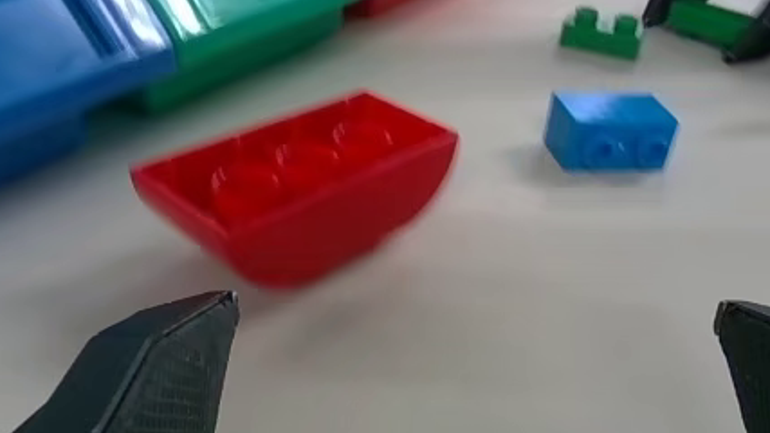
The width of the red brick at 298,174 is 3.6 centimeters.
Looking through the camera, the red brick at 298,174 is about 14.9 centimeters away.
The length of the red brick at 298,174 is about 6.2 centimeters.
